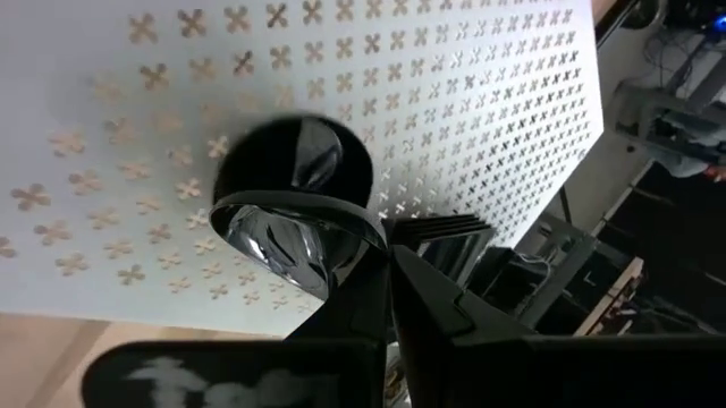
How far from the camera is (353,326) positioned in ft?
0.20

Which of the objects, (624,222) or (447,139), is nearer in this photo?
(447,139)

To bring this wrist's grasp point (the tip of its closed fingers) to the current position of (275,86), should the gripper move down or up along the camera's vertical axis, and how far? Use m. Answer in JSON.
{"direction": "up", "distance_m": 0.053}

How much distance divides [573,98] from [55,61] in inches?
10.25

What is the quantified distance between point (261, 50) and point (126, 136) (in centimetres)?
4.2

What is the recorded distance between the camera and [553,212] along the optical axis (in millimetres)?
3222

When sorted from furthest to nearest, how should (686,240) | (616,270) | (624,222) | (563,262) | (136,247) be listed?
(624,222) → (686,240) → (563,262) → (616,270) → (136,247)

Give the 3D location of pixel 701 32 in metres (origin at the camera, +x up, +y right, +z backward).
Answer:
(1.203, 2.421, -2.615)

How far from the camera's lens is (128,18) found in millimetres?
82

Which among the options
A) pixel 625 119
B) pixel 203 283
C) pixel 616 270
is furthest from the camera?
pixel 625 119

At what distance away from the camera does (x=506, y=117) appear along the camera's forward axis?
7.87 inches

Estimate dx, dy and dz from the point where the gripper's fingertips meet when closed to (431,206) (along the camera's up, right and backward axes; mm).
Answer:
(16, 27, -91)

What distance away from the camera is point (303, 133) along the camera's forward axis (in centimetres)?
12.4

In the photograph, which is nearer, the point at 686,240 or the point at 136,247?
the point at 136,247

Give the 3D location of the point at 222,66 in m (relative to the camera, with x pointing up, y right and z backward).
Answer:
(0.036, -0.037, -0.099)

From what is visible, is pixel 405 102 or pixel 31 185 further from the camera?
pixel 405 102

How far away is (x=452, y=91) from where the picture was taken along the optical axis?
161 millimetres

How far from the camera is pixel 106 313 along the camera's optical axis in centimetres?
11.4

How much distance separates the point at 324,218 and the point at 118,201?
0.184 feet

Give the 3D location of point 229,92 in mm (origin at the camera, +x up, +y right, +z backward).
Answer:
(31, -37, -103)

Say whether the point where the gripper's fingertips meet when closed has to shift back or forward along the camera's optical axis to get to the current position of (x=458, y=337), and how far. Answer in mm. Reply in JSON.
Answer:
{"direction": "back", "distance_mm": 50}

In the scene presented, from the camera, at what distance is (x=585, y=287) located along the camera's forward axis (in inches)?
101.03

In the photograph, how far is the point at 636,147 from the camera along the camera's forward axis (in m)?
3.64

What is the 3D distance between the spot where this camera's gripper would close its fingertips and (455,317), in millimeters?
45

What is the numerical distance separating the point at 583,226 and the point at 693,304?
1.10m

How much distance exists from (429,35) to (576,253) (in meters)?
2.97

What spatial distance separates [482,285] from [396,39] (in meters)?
0.14
